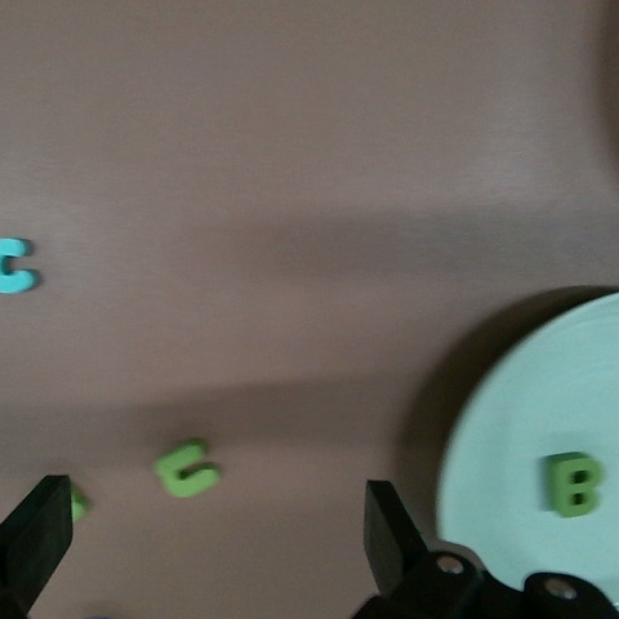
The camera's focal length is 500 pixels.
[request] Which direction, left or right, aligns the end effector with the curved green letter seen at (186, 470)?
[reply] Left.
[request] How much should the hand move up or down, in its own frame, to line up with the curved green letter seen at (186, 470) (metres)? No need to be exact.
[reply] 0.02 metres down.
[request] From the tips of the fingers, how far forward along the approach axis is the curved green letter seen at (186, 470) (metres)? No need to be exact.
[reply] Around 0.08 metres.
